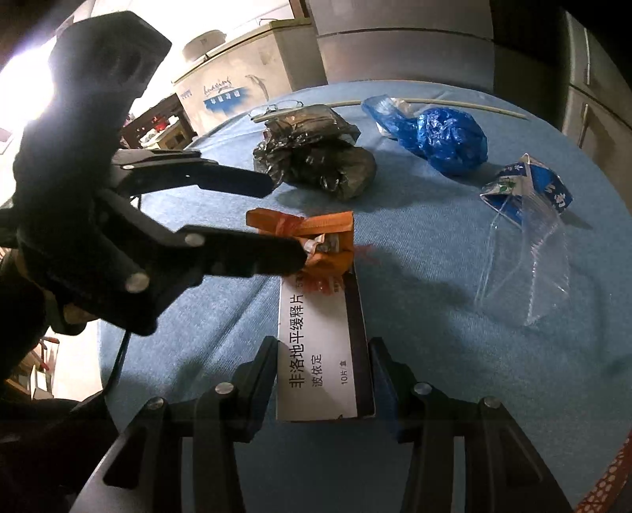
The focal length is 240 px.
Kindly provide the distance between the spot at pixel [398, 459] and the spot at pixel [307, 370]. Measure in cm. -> 6.5 centimetres
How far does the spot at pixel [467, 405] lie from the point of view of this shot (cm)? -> Its depth is about 6.4 centimetres.
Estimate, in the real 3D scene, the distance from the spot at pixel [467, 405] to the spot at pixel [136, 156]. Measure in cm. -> Somewhere around 20.8 centimetres.
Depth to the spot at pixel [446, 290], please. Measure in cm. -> That's 13.2 centimetres.
